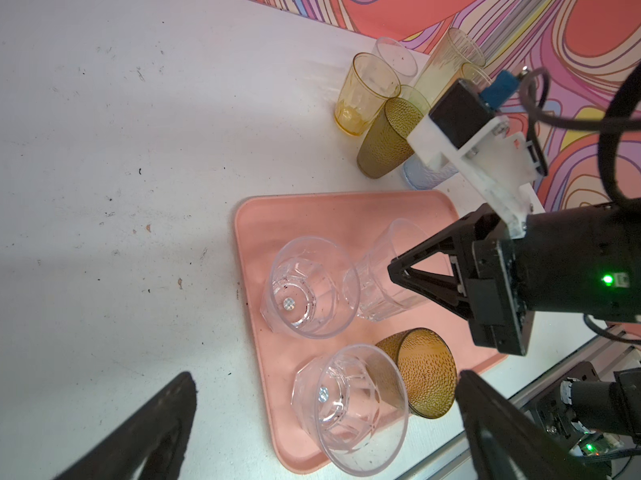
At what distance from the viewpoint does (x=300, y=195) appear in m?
0.360

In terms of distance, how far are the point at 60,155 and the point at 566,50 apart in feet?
3.146

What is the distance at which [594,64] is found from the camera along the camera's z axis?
0.570m

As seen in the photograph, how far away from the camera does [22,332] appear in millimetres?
215

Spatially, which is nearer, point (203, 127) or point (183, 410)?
point (183, 410)

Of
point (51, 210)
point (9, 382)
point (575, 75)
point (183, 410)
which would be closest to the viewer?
point (183, 410)

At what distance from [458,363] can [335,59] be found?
53.4 cm

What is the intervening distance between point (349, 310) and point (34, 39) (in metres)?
0.440

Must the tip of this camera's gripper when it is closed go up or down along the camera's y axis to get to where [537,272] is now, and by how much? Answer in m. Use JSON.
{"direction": "up", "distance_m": 0.031}

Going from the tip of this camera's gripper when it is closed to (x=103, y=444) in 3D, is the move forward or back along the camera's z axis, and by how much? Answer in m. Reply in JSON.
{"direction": "back", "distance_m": 0.031}

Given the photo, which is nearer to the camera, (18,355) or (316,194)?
(18,355)

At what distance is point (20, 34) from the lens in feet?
0.978

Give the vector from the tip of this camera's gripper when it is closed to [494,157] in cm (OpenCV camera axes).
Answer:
(10.0, -9.4, 5.9)

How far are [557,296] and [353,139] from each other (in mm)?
366

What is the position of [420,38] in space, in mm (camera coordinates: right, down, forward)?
(258, -489, 683)

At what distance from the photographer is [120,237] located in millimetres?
265

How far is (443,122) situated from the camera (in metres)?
0.162

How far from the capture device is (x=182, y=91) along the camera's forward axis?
35.4cm

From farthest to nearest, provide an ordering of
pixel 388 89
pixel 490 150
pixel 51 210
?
pixel 388 89 → pixel 51 210 → pixel 490 150

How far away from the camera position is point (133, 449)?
2.65 inches

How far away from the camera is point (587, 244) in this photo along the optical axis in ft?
0.462

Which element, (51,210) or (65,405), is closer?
(65,405)

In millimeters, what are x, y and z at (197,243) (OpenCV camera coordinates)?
(-132, 3, 291)

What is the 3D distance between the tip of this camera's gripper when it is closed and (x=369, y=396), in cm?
19.0

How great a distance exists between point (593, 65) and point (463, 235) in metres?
0.730

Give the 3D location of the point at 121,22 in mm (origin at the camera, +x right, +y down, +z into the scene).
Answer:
(-262, -270, 356)

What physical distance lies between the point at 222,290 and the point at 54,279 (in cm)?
13.6
